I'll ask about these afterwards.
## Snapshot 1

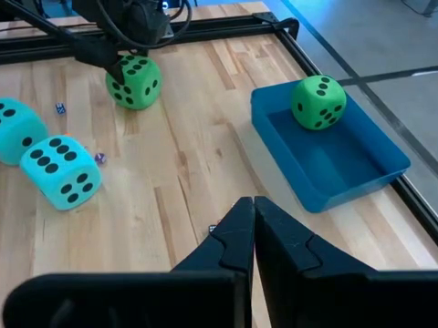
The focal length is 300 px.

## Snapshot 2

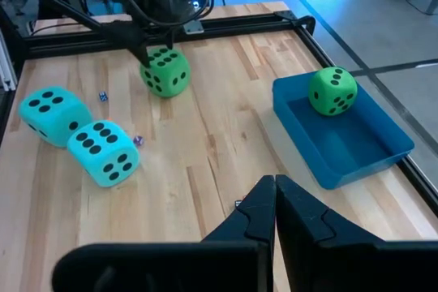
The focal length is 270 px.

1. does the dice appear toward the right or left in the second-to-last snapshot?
left
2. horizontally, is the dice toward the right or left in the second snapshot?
left
